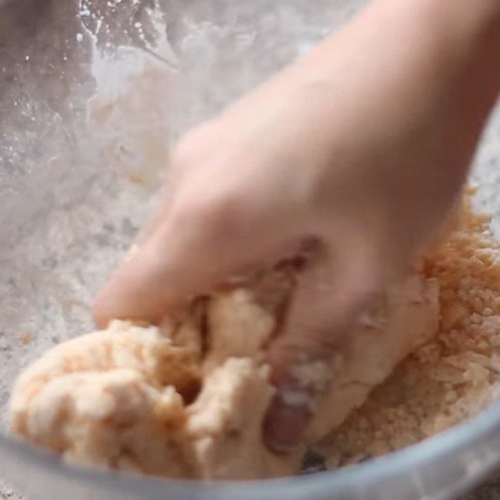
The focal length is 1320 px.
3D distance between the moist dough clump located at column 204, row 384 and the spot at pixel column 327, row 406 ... 1.9 in.
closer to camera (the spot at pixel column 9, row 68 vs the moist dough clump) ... The moist dough clump.
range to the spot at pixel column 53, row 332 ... 20.7 in.
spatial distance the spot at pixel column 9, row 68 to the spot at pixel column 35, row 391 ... 6.6 in.
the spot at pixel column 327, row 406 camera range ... 18.4 in.
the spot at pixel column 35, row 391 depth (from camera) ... 16.9 in.
